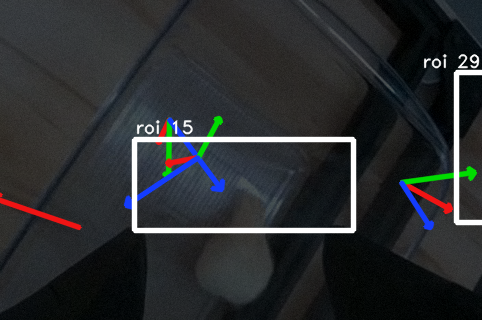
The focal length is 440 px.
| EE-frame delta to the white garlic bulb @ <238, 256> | 14 mm right, 79 mm down, 126 mm forward. |
